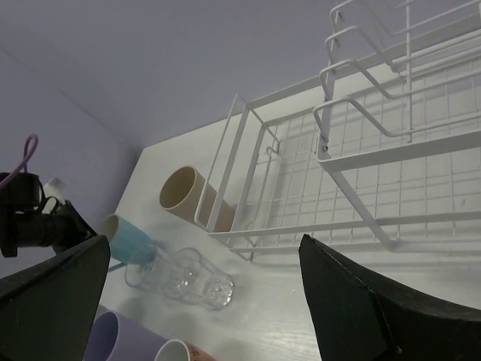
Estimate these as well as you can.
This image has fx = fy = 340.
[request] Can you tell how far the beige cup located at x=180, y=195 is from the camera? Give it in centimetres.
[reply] 61.0cm.
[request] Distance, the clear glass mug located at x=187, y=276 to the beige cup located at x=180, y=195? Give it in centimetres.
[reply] 15.2cm.
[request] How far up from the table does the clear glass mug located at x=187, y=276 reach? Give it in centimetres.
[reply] 1.9cm.
